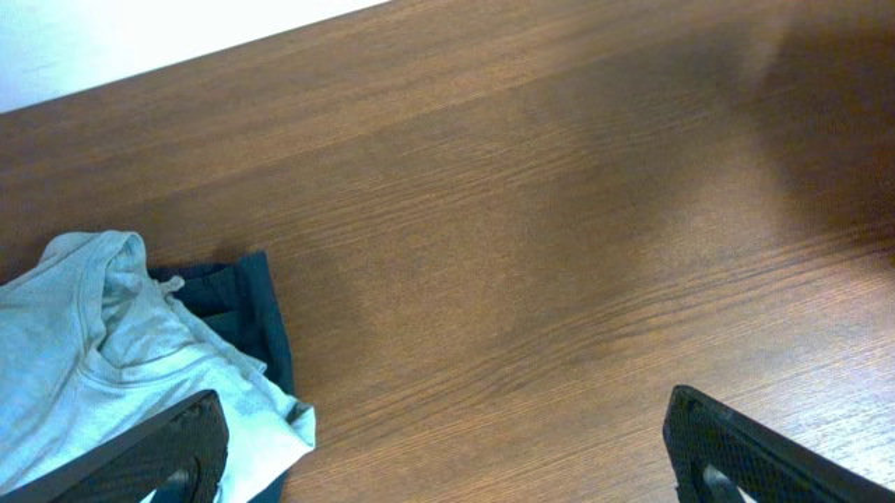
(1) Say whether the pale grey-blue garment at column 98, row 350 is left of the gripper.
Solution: Yes.
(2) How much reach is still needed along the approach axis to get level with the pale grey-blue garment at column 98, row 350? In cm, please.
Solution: 17.4cm.
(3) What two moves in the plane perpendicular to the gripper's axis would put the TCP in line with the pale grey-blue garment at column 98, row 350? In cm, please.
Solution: Left: 23.8cm / down: 12.2cm.
